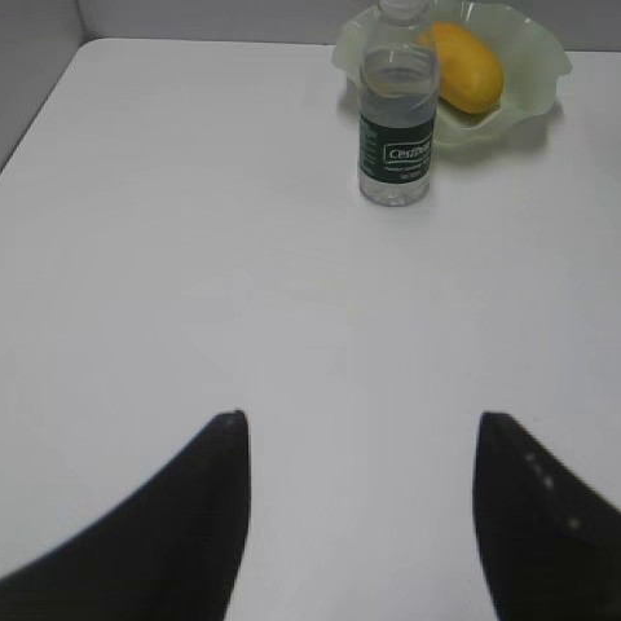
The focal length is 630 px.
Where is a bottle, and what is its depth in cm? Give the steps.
Location: (400, 64)
Endpoints: (360, 102), (436, 103)
Size in pixels = sqrt((436 - 360)^2 + (103 - 102)^2) = 76 px
True size ≈ 5.6 cm
Depth = focal length * true size / size in pixels = 630 * 5.6 / 76 = 46.4 cm
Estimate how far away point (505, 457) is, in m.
0.098
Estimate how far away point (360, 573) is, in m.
0.330
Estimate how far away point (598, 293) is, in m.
0.461
